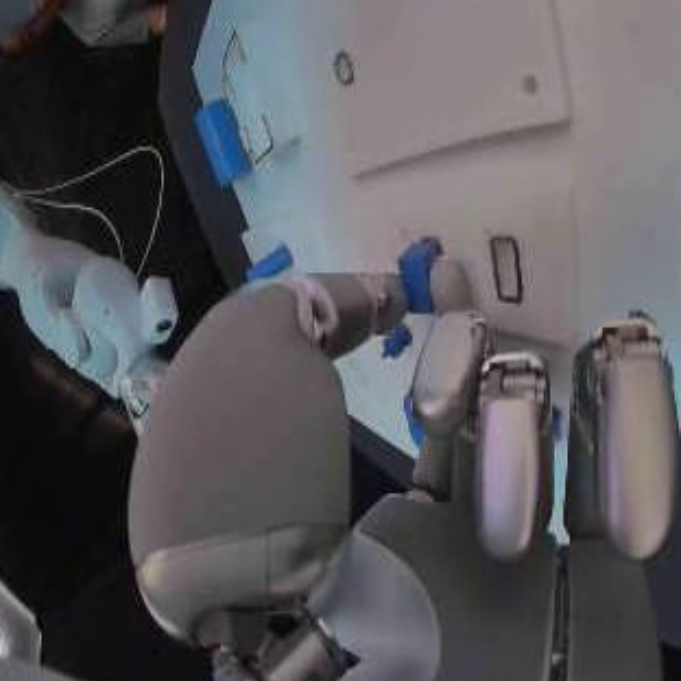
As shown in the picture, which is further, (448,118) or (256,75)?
(256,75)

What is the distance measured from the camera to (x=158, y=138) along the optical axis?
0.502m

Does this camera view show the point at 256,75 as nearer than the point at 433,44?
No

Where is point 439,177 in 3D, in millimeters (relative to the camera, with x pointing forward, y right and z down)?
(109, 39, -54)

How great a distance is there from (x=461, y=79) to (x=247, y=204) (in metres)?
0.260

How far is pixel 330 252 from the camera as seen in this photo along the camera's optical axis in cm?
20.4

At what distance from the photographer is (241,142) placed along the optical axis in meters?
0.227

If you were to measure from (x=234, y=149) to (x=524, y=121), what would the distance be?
0.755 feet

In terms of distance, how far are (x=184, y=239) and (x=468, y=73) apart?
0.649m

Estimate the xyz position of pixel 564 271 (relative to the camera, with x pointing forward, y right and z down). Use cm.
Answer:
(8.1, 7.6, -1.9)

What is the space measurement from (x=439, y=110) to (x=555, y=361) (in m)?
0.096

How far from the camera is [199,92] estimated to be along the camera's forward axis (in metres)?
0.260

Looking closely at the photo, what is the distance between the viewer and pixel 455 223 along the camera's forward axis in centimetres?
11.0

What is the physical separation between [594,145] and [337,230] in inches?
5.85

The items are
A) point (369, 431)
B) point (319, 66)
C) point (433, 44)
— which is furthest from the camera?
point (369, 431)

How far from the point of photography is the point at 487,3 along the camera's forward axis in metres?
0.057

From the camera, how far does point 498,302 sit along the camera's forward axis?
10.9cm

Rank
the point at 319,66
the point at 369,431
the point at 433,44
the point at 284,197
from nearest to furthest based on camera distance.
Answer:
1. the point at 433,44
2. the point at 319,66
3. the point at 284,197
4. the point at 369,431

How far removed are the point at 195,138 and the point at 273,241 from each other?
0.224 m

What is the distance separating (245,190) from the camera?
283 millimetres

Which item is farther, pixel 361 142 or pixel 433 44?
pixel 361 142

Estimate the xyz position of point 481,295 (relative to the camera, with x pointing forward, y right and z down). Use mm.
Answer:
(115, 60, -15)

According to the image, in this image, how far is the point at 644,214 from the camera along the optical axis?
0.054 m
